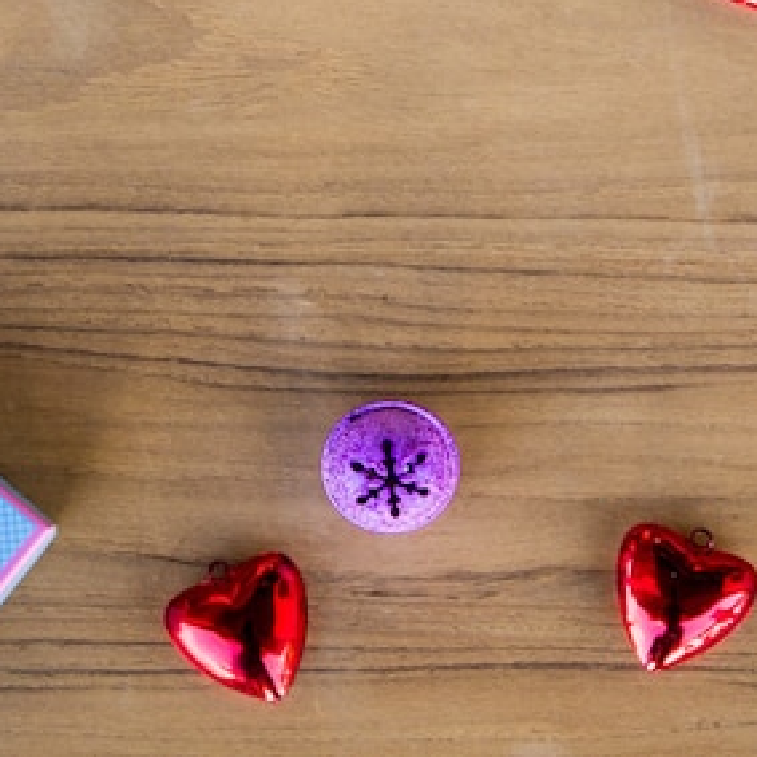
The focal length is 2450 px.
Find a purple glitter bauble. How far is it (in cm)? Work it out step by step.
Location: (389, 466)
Opposite edges: (322, 464), (456, 469)
Size in pixels = √((456 − 322)² + (469 − 464)²) = 134 px
Real size ≈ 3.9 cm
Distance = focal length × real size / size in pixels = 2450 × 3.9 / 134 = 71.3 cm
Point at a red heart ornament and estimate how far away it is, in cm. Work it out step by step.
Location: (680, 595)
Opposite edges: (619, 560), (736, 624)
Size in pixels = √((736 − 619)² + (624 − 560)²) = 133 px
Real size ≈ 3.9 cm
Distance = focal length × real size / size in pixels = 2450 × 3.9 / 133 = 71.8 cm
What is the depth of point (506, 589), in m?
0.730
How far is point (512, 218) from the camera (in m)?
0.731
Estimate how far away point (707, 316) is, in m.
0.730
